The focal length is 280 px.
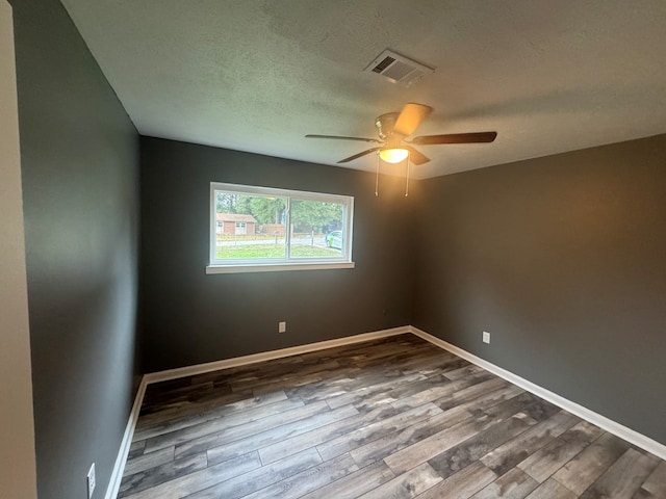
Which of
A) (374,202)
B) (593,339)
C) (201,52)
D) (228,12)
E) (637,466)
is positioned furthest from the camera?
(374,202)

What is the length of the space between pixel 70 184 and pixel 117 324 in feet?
3.21

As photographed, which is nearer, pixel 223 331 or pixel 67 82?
pixel 67 82

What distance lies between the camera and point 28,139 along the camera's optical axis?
78 centimetres

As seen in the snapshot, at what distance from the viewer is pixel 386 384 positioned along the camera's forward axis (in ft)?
8.86

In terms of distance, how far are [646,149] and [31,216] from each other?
3424 millimetres

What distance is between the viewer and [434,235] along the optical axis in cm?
369

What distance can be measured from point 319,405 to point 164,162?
8.46ft

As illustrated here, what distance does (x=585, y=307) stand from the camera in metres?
2.33

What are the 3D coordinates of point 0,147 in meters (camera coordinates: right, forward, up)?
(-0.73, 0.60, 0.22)

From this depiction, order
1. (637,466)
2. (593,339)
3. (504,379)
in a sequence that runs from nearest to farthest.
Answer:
1. (637,466)
2. (593,339)
3. (504,379)

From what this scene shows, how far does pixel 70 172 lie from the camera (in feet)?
3.46

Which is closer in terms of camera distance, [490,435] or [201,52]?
[201,52]

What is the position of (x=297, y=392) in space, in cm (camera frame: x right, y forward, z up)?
(-33, 252, -131)

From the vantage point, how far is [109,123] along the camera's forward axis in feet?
5.08

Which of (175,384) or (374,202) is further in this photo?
(374,202)

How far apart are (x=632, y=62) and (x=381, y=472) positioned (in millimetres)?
2478

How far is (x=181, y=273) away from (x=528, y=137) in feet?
10.6

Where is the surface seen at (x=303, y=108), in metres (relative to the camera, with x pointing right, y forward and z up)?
(-0.19, 1.79, 0.92)

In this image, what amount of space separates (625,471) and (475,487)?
1067 mm

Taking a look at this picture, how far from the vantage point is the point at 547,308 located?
2564 millimetres

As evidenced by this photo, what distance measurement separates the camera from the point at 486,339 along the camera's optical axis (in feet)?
10.1

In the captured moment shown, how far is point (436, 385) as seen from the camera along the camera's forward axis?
2711mm
